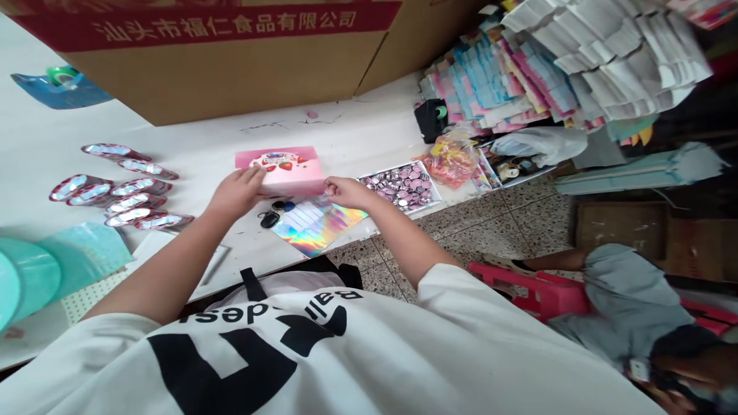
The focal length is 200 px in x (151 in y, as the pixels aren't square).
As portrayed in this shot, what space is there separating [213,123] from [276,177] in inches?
12.35

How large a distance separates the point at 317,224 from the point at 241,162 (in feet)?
0.933

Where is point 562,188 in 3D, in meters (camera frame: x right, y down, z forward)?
(1.619, -0.215, 2.142)

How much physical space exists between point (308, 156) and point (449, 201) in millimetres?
513

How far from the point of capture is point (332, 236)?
0.553 meters

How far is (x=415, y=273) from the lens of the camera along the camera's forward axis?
336mm

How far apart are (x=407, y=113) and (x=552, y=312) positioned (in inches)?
61.70

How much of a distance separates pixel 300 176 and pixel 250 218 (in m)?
0.223

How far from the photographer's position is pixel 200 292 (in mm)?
403

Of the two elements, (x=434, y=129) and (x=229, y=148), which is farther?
(x=434, y=129)

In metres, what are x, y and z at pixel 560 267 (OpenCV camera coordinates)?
(1.107, 0.477, 1.457)

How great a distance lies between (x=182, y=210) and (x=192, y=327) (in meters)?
0.435

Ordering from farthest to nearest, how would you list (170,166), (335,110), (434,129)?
1. (434,129)
2. (335,110)
3. (170,166)

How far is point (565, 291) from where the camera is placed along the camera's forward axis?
1335 mm

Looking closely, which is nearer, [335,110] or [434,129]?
[335,110]

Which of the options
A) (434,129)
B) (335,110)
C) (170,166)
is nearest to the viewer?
(170,166)

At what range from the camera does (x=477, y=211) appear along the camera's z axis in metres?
1.760

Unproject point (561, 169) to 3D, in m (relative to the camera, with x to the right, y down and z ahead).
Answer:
(1.468, -0.397, 1.952)

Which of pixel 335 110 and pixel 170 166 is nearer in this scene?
pixel 170 166

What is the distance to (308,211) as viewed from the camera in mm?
531

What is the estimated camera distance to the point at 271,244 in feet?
1.582

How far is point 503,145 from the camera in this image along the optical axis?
2.328ft

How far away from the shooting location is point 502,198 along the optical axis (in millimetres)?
1896
